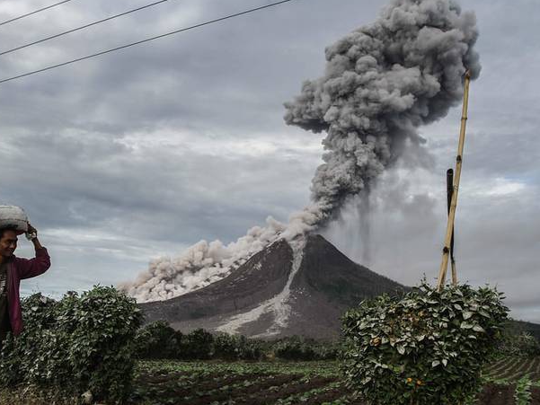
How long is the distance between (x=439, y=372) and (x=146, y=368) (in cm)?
1576

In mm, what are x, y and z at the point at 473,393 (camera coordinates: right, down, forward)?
(2260, 2132, 6262)

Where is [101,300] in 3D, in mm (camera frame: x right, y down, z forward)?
(-2502, 1459, 8311)

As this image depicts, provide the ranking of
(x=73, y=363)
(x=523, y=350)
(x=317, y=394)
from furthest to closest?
(x=523, y=350)
(x=317, y=394)
(x=73, y=363)

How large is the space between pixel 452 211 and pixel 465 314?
192cm

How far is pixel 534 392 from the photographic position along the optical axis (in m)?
14.7

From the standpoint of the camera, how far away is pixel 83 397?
7942mm

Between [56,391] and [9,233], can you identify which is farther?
[56,391]

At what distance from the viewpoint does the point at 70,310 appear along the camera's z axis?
27.7 ft

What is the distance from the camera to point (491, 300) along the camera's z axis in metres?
6.27

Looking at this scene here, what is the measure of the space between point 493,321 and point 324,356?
134ft

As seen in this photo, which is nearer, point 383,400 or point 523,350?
point 383,400

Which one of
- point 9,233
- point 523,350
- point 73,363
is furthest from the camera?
point 523,350

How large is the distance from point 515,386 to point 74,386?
12.7 meters

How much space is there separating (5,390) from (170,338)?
29550 mm

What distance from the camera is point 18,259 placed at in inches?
236

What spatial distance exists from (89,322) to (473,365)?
5235 mm

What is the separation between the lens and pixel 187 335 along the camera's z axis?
127ft

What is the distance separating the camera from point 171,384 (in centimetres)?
1340

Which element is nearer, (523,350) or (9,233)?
(9,233)

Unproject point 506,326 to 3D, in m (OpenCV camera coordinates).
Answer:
(2.64, 1.39, 6.32)

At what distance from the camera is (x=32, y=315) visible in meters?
9.21

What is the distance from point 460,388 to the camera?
20.0 ft
